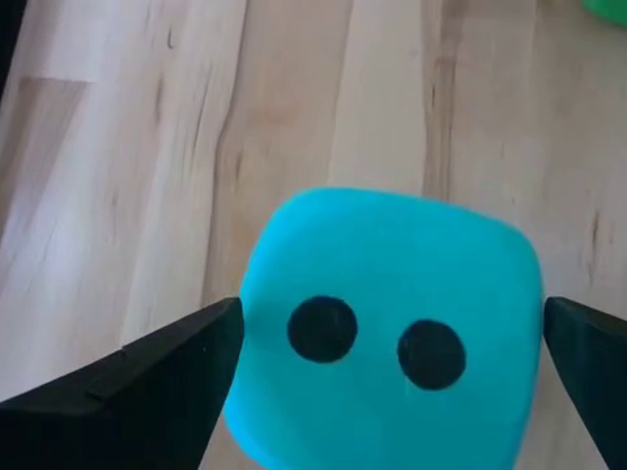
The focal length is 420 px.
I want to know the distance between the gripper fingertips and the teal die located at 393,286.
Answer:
The teal die located at 393,286 is 0.7 centimeters away.
